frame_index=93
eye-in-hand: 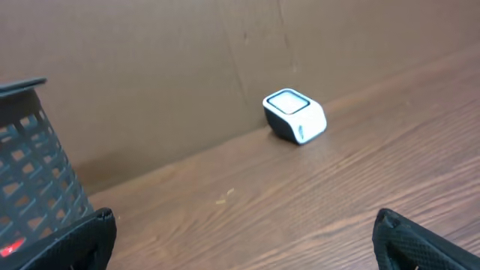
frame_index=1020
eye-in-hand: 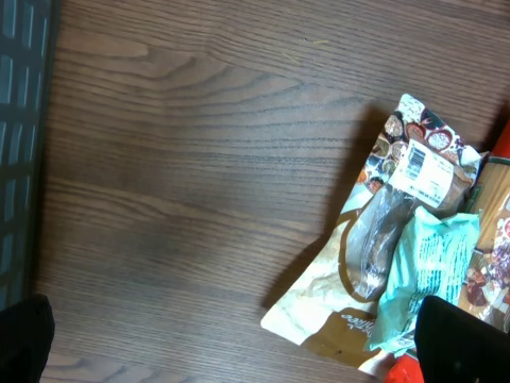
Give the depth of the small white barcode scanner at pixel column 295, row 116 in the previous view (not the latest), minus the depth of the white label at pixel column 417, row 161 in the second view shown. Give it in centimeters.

23.6 centimetres

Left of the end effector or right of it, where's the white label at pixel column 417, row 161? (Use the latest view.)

right

